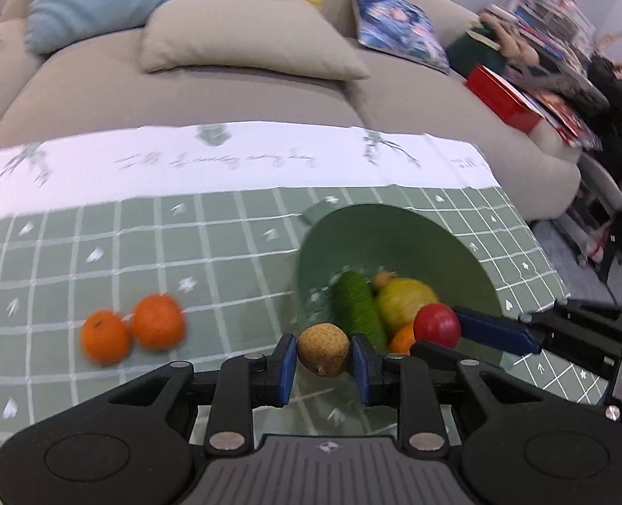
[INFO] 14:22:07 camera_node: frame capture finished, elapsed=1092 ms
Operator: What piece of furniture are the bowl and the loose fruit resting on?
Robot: Table
Operator: Quick one: how much further out is the beige sofa at (190, 90) than the brown fruit at (324, 349)?
Robot: 35.8 cm
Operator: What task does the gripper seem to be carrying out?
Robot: Moving produce with a bowl
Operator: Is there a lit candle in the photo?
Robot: No, there isn't.
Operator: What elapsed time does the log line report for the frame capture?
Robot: The log line reports an elapsed time of 1092 ms.
